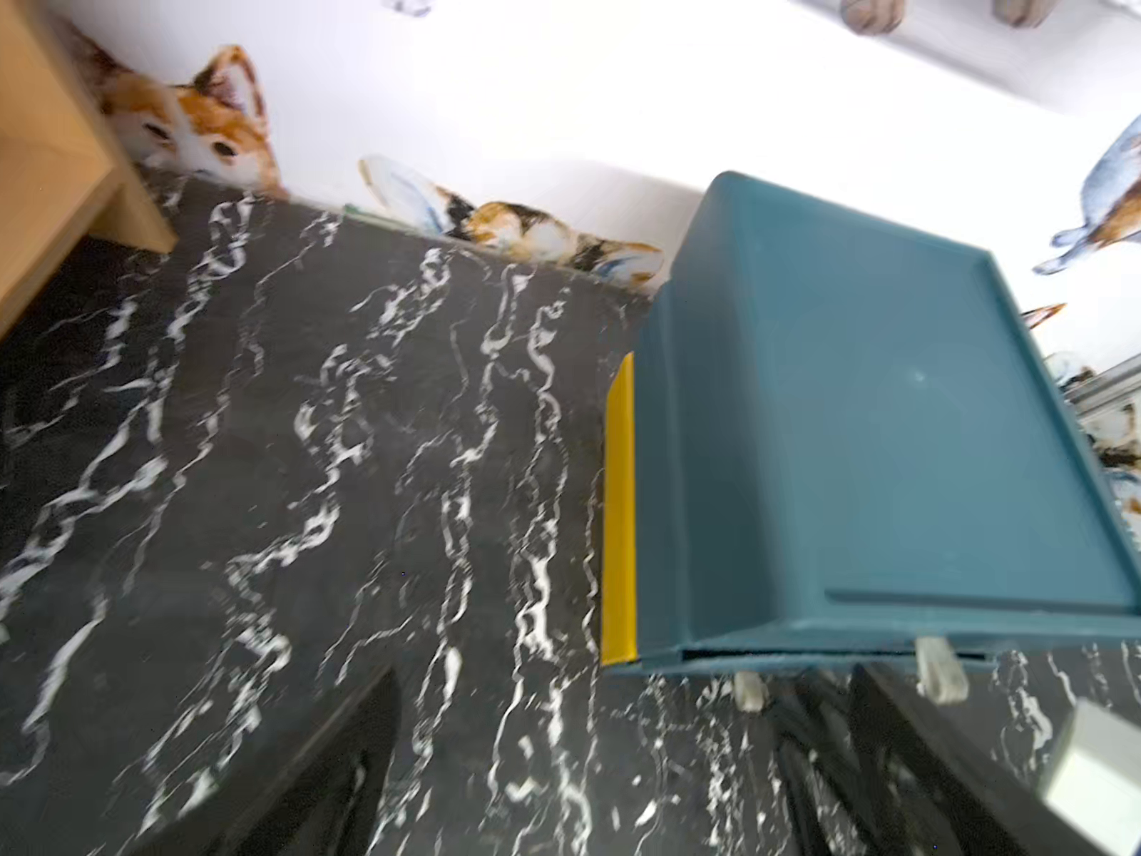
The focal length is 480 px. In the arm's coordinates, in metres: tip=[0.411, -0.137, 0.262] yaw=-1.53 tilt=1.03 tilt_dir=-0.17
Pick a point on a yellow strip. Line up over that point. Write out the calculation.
Yellow strip: pixel (619, 519)
Going straight down, the gripper lands at: (500, 707)
Error right in the picture ~ 0.060 m
Error up in the picture ~ 0.104 m
Picture right, in the arm's axes = (cos(yaw), sin(yaw)) = (cos(-1.53), sin(-1.53)) = (0.041, -0.999)
Picture up, in the arm's axes = (-sin(yaw), cos(yaw)) = (0.999, 0.041)
Move = error right * picture right + error up * picture up = 0.060 * (0.041, -0.999) + 0.104 * (0.999, 0.041) = (0.106, -0.056) m
New position = tip + move = (0.411, -0.137) + (0.106, -0.056) = (0.517, -0.193) m
Distance to move = sqrt(0.106**2 + (-0.056)**2) = 0.120 m
Lined up to begin with (within 0.02 m)? 0.120 >= 0.02, so no
